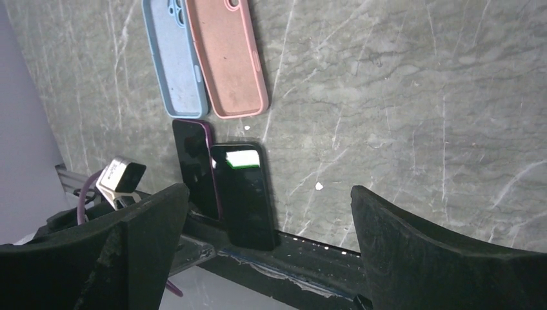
The distance from the camera to the bare black phone located at x=245, y=197 is 354 millimeters.
Relative to the camera, the empty blue case located at x=173, y=58 sits at a depth of 349 millimeters.
The distance of the empty blue case located at x=173, y=58 from the bare black phone located at x=245, y=197 is about 196 millimeters.
Between the point at x=439, y=192 and the empty pink case located at x=226, y=61, the nearer to the camera turns out to be the point at x=439, y=192.
